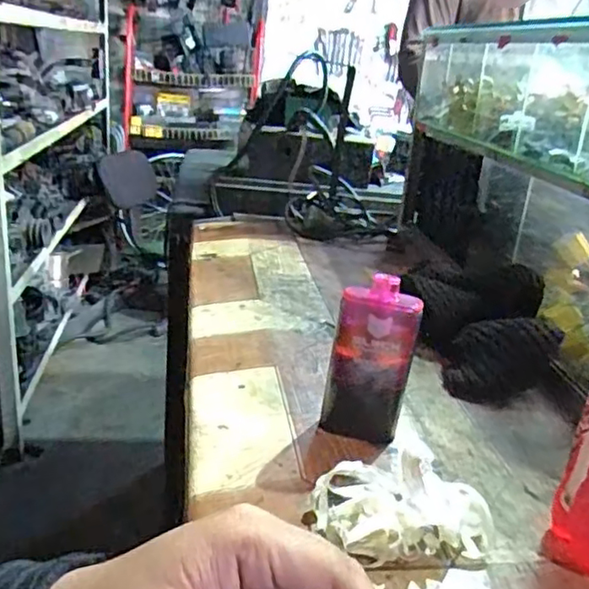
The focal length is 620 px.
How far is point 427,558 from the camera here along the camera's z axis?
0.966 feet

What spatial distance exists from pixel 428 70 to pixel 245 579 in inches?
27.11

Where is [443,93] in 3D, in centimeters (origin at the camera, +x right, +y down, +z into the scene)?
(17.6, -23.8, 73.4)

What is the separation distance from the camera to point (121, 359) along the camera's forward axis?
221.5 centimetres

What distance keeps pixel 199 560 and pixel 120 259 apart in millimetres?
2653

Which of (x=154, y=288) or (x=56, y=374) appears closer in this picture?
(x=56, y=374)

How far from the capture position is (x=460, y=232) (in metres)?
0.700

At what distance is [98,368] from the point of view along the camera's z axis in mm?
2128

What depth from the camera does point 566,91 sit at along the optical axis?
0.636m

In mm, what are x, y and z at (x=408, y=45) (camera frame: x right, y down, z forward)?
(283, -617, 1533)

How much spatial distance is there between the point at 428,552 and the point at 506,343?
0.681 ft

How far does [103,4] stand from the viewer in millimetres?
2537

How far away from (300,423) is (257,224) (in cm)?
47.6

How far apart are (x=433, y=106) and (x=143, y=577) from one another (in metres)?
0.691

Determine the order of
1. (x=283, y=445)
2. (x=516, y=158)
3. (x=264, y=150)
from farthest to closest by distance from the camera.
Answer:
(x=264, y=150) > (x=516, y=158) > (x=283, y=445)

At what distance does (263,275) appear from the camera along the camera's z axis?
0.641 metres

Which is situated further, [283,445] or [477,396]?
[477,396]

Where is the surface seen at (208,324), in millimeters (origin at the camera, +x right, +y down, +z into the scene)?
(-74, 26, 535)

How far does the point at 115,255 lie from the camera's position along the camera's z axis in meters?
2.689

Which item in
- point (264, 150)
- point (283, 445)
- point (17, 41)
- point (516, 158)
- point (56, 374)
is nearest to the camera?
point (283, 445)

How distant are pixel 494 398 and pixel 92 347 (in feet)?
6.719

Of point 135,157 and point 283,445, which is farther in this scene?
point 135,157

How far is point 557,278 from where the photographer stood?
0.570 metres
